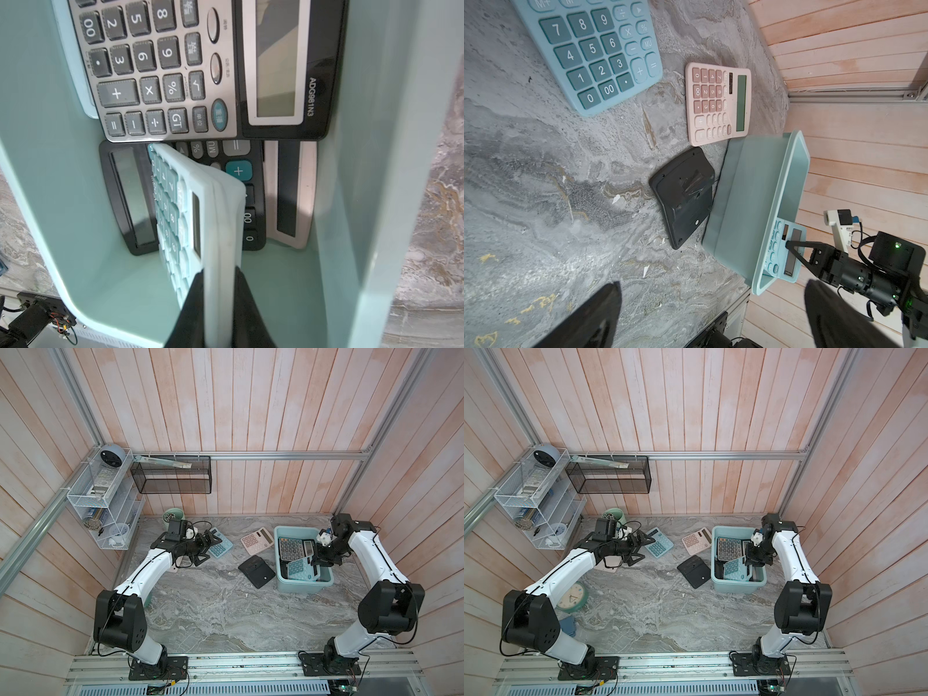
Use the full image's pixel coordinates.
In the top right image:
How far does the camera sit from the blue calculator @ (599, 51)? 7.1 in
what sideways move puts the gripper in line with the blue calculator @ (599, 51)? left 4.2 in
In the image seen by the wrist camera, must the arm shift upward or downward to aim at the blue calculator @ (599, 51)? up
